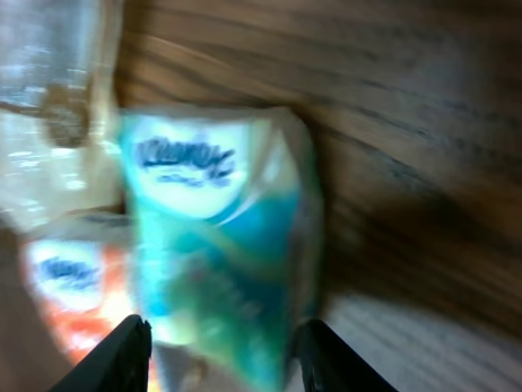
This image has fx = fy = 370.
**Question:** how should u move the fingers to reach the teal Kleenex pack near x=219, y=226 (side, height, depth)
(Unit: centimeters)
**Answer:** Left by 0.3 cm, up by 2.9 cm and forward by 0.5 cm

